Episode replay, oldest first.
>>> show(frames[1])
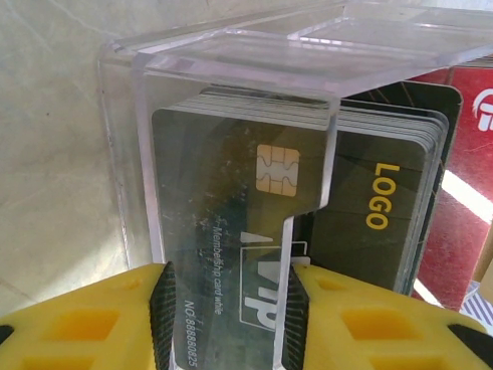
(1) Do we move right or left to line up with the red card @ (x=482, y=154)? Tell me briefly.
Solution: Looks like right.
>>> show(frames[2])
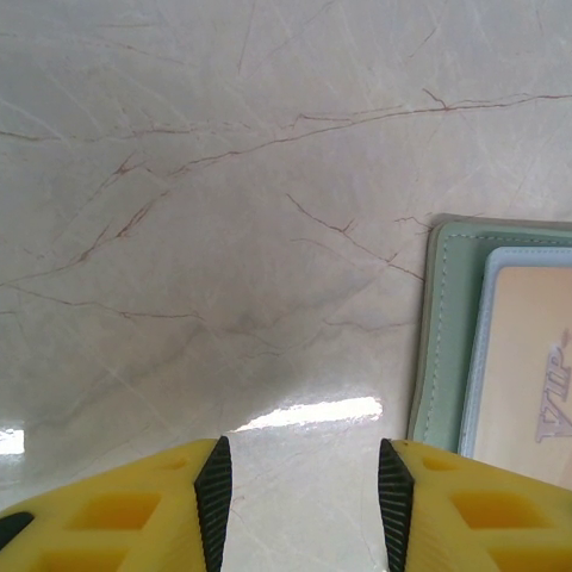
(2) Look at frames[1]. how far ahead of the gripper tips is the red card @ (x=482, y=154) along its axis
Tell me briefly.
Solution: 15 millimeters or so.
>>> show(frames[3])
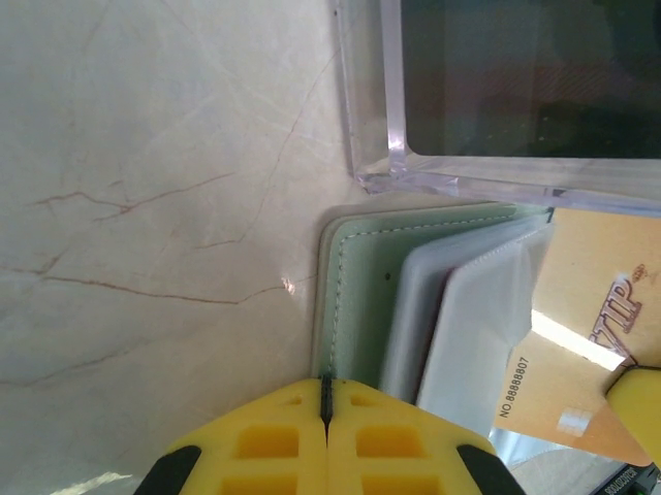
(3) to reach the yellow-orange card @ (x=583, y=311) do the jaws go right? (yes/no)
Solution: Yes.
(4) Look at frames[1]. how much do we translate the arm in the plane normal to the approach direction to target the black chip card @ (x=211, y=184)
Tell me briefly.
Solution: You'd go 4 millimeters left and 26 millimeters up.
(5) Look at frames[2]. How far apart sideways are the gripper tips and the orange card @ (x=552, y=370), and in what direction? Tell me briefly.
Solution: Best guess: 76 millimeters right.
